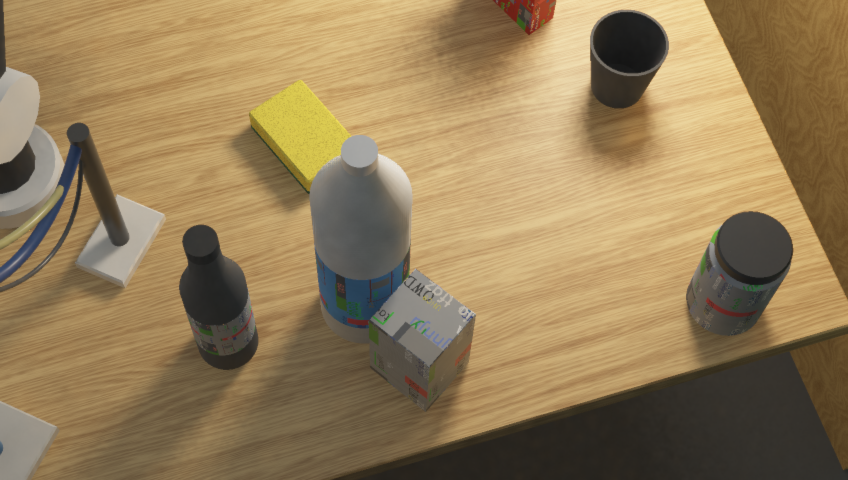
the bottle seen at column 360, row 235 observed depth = 116cm
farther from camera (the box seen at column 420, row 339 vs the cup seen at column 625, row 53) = The cup
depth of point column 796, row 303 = 140cm
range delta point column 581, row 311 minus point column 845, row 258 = -47cm
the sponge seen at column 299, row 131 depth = 144cm
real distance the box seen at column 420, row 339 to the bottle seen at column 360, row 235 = 13cm
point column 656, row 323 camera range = 139cm
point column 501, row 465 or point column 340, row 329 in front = Point column 340, row 329
